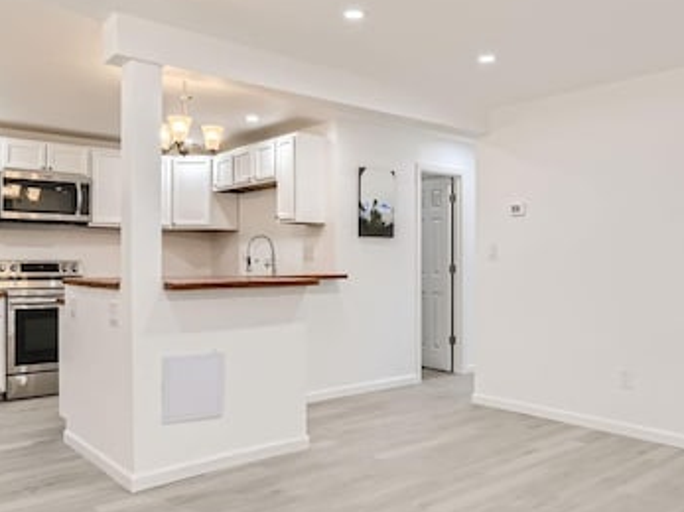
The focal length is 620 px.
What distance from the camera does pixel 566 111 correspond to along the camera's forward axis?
458 cm

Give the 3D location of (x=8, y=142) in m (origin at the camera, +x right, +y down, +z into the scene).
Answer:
(-2.91, -0.99, 5.51)

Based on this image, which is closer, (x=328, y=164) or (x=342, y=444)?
(x=342, y=444)

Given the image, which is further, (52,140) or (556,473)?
(52,140)

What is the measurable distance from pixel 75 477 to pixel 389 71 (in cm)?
308

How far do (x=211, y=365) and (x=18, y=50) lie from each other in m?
2.24

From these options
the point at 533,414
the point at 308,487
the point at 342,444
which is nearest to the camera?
the point at 308,487

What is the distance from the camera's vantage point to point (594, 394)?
14.2ft

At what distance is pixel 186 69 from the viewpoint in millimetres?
3418

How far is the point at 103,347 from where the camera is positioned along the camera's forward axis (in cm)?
355

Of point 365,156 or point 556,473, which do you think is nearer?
point 556,473

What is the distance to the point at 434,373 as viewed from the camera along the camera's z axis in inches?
254

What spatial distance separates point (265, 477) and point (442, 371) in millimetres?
3542

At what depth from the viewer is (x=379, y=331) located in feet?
18.4

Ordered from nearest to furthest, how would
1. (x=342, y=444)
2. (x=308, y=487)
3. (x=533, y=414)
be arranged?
(x=308, y=487) < (x=342, y=444) < (x=533, y=414)

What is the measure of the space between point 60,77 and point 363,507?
11.4 ft

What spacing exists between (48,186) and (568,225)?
450 cm

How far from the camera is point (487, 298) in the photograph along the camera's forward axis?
507 centimetres

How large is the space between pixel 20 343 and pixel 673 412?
509 cm

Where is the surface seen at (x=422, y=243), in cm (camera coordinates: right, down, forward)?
(90, -14, 675)

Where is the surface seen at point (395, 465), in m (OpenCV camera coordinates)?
(0.31, 1.20, 3.50)

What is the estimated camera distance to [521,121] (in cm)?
488

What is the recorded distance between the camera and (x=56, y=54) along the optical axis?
3853 mm
